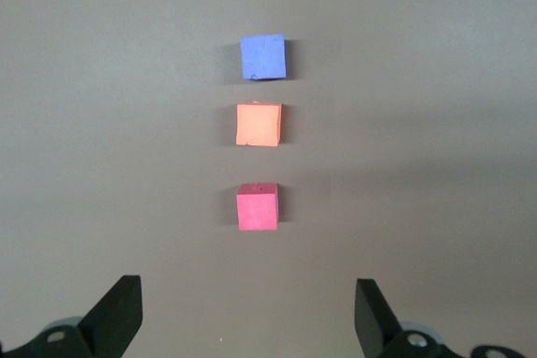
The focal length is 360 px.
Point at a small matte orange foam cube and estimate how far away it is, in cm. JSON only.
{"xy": [260, 120], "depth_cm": 53.6}
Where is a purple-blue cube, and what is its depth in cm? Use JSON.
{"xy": [263, 51], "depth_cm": 51.2}
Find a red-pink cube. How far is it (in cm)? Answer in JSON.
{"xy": [257, 198], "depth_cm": 55.8}
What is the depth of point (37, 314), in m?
0.693
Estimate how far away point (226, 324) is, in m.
0.674
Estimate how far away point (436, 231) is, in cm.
61.3
